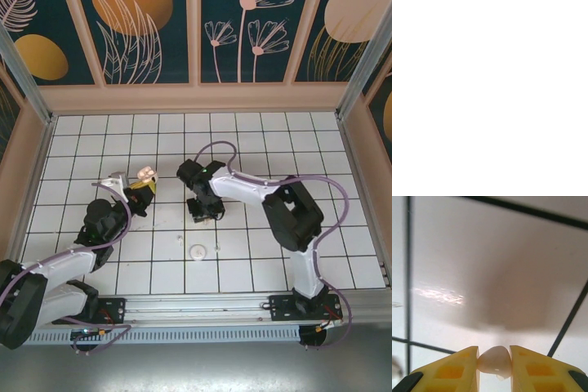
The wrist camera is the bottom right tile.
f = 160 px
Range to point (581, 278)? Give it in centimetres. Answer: Its depth is about 8.5 centimetres.
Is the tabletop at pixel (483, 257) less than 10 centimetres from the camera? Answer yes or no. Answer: yes
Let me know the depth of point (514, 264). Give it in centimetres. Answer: Roughly 8.5 centimetres.
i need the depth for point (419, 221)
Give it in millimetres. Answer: 80 millimetres.
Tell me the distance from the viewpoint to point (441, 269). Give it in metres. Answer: I'd say 0.090 metres.
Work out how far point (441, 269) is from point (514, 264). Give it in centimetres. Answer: Just about 4.0 centimetres.
